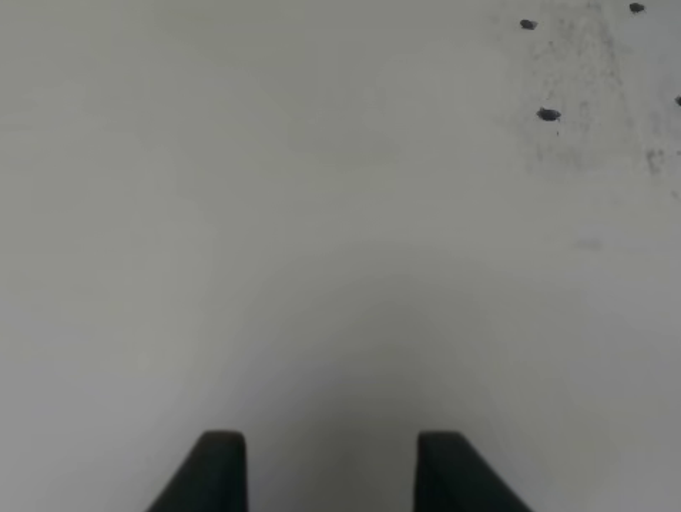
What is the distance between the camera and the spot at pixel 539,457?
Looks like 319 mm.
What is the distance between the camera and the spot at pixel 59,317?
Looks like 336 mm.
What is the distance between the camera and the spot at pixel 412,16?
Looks like 442 mm.
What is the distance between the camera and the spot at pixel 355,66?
Looks like 422 mm.
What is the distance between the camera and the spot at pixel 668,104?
Looks like 418 mm.
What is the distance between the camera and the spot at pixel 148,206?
Looks like 368 mm.
